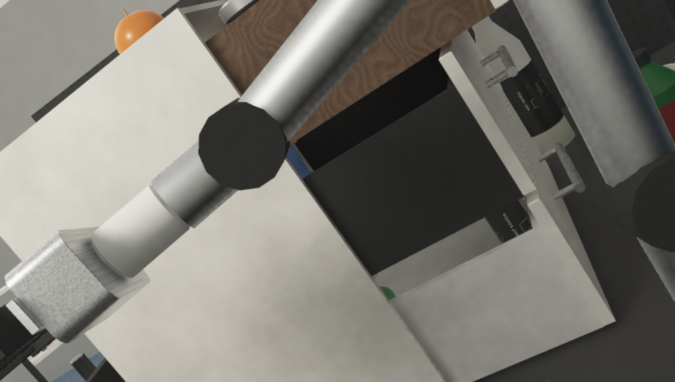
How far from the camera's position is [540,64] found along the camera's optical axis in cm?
120.7

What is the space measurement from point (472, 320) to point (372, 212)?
0.145m

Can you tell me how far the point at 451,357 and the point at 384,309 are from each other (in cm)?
8.7

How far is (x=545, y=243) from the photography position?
0.545 m

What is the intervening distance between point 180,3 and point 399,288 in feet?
2.438

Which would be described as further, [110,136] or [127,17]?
[127,17]

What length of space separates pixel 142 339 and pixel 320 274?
221 millimetres

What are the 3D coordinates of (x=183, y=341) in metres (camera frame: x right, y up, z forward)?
(-0.164, -0.160, 0.647)

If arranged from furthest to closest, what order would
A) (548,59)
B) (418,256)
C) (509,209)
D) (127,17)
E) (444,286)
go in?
1. (418,256)
2. (509,209)
3. (127,17)
4. (444,286)
5. (548,59)

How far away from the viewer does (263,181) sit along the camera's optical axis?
413 mm

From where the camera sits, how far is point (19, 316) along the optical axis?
14.21 inches

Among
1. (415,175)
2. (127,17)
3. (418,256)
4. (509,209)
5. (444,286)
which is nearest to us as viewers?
(415,175)

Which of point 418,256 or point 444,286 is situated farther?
point 418,256

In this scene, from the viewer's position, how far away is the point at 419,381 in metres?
0.611

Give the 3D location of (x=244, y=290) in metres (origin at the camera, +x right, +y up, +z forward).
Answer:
(-0.093, -0.100, 0.609)

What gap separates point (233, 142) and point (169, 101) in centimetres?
17.2

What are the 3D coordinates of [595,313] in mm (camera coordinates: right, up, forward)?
(237, -112, 559)

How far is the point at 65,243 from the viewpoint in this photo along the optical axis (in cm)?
37.1

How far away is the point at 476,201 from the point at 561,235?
80 millimetres

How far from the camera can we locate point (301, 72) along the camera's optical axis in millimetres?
388

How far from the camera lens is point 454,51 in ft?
1.711

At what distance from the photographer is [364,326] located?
59.9 cm
